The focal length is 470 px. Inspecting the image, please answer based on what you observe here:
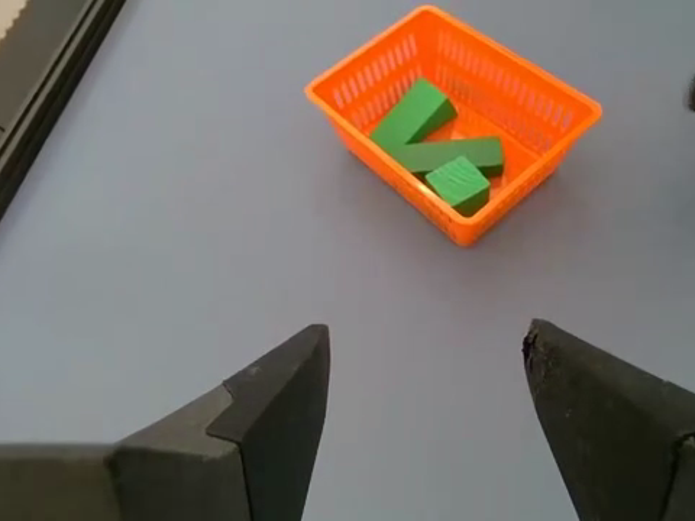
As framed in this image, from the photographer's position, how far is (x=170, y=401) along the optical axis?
29.6cm

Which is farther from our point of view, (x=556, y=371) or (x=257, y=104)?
(x=257, y=104)

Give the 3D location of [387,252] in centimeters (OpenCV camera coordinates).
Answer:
(2.7, -0.5, 31.1)

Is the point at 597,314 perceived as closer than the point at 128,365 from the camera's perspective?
Yes

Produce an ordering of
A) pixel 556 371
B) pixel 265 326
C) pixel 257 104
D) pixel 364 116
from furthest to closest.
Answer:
pixel 257 104 → pixel 364 116 → pixel 265 326 → pixel 556 371

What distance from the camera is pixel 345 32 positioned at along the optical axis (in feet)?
1.37

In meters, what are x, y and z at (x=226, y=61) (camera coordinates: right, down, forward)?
(-0.107, -0.178, 0.430)

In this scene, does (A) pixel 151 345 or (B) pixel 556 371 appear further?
(A) pixel 151 345

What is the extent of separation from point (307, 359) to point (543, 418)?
5.0 centimetres

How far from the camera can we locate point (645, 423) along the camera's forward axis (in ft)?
0.19

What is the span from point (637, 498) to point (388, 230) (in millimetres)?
262

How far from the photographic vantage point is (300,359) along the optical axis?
84mm

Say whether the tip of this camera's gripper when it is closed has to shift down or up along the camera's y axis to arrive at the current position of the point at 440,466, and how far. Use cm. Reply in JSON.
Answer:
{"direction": "down", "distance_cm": 9.0}

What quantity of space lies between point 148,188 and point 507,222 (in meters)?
0.27

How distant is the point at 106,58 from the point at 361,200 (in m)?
0.31

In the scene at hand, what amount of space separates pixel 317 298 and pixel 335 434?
0.09m

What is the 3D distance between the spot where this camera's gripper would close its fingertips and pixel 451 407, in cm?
16.8

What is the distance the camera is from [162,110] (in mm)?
417

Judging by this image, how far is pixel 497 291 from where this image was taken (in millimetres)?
283

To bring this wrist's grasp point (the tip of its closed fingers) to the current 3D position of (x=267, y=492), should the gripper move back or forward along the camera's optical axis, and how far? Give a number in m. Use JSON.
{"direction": "back", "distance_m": 0.040}

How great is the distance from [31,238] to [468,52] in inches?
14.02

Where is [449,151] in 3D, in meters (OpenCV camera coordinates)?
(0.069, -0.074, 0.313)

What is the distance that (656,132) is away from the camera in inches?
12.18

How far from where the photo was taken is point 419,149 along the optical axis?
1.044ft

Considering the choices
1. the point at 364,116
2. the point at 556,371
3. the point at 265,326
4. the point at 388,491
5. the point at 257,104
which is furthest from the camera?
the point at 257,104

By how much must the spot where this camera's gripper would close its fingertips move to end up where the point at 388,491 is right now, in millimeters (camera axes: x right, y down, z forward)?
(3, 103, 138)

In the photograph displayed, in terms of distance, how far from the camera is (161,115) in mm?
415
